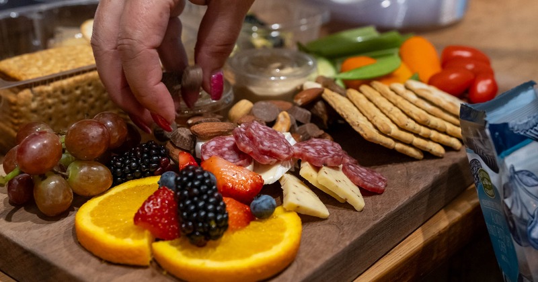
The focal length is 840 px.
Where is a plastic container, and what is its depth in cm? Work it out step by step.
Position in the image: (269, 73)
Opposite edges: (230, 77), (315, 68)
Size in pixels = √((315 - 230)² + (77 - 68)²) = 85 px
Actual size ≈ 5.4 cm
Distance from the camera = focal length · actual size / size in pixels = 840 · 5.4 / 85 = 53.4 cm
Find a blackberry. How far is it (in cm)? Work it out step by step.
Position in the image: (200, 205)
Opposite edges: (190, 165), (208, 240)
Size in pixels = √((208 - 190)² + (240 - 165)²) = 77 px
Actual size ≈ 3.3 cm
Distance from the camera = focal length · actual size / size in pixels = 840 · 3.3 / 77 = 36.0 cm
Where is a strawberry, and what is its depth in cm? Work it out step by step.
Position in the image: (234, 179)
Opposite edges: (204, 160), (257, 193)
Size in pixels = √((257 - 204)² + (193 - 160)²) = 62 px
Actual size ≈ 3.0 cm
Distance from the camera = focal length · actual size / size in pixels = 840 · 3.0 / 62 = 40.6 cm
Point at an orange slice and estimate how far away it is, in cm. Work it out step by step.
Position in the image: (117, 223)
Opposite edges: (104, 259), (133, 180)
Size in pixels = √((133 - 104)² + (259 - 180)²) = 84 px
Actual size ≈ 3.8 cm
Distance from the camera = focal length · actual size / size in pixels = 840 · 3.8 / 84 = 38.0 cm
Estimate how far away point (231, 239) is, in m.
0.371
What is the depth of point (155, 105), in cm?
42.2
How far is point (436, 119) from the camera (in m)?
0.468
